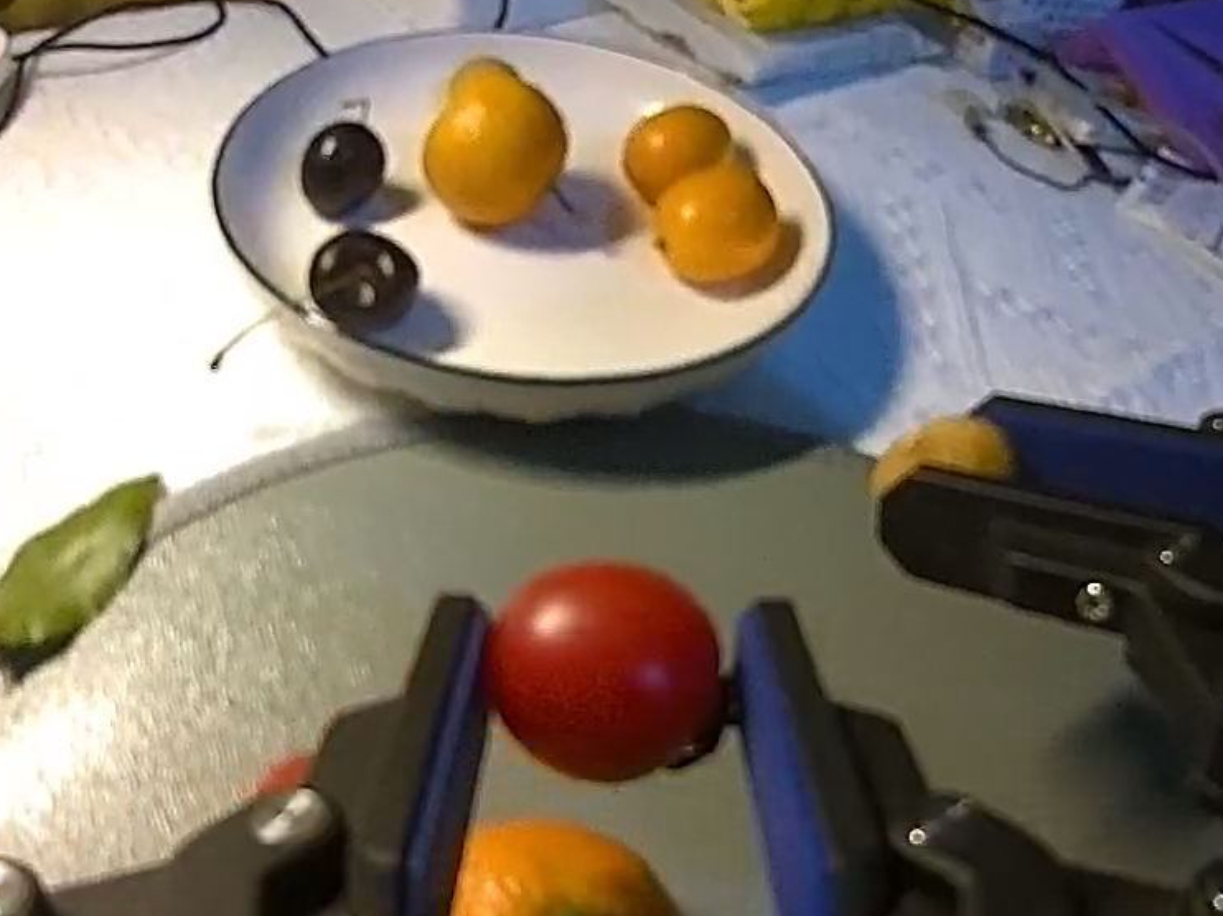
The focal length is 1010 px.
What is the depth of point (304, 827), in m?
0.076
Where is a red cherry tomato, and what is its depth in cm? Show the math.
Position in the image: (599, 666)
Edges: (598, 562), (608, 781)
Size in the image = √((608 - 598)² + (781 - 562)²) = 219 px
Physical size ≈ 2.5 cm
Depth = focal length × physical size / size in the image = 1010 × 2.5 / 219 = 11.5 cm
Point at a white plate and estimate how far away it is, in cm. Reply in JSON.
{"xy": [534, 323], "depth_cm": 27.0}
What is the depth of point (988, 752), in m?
0.197
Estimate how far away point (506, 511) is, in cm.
22.6
